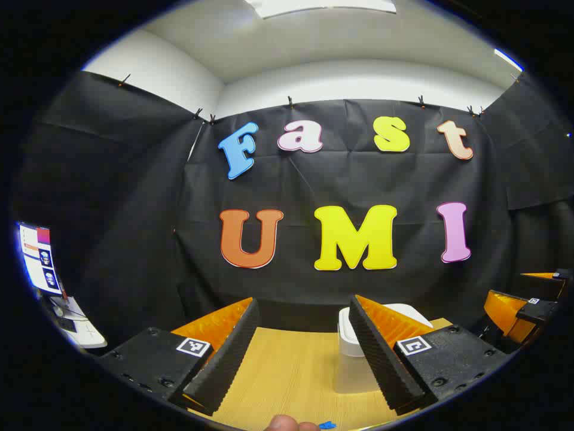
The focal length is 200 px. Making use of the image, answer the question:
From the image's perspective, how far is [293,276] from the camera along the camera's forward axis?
2.206 feet

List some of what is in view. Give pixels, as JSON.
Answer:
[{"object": "ceiling light panel", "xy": [321, 2]}]

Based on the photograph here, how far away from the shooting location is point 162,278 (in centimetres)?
70.0

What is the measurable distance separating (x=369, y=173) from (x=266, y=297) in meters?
0.677

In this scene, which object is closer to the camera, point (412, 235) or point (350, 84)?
point (412, 235)

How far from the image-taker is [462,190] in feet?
1.802

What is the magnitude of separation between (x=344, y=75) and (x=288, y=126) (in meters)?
0.806

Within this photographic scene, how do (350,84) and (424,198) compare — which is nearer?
(424,198)

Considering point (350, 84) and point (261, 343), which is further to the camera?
point (350, 84)

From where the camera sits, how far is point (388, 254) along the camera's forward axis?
610mm

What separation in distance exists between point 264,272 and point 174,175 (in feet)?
2.244

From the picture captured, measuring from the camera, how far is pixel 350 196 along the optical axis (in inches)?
26.37

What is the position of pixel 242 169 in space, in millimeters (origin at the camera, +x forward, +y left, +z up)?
(804, 199, 230)

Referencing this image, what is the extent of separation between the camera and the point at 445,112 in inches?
23.75

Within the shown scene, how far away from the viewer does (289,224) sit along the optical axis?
2.311 ft

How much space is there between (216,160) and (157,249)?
0.541m

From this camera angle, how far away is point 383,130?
0.673 metres

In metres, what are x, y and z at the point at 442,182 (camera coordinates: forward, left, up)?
(0.584, -0.633, 0.163)
